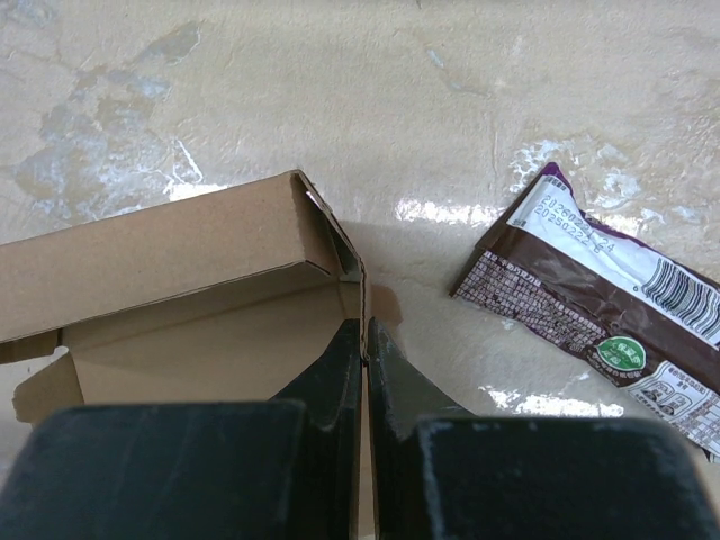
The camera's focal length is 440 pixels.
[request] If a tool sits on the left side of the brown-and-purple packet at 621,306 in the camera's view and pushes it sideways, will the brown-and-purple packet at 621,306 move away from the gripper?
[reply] yes
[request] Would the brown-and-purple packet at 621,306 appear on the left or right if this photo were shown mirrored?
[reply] left
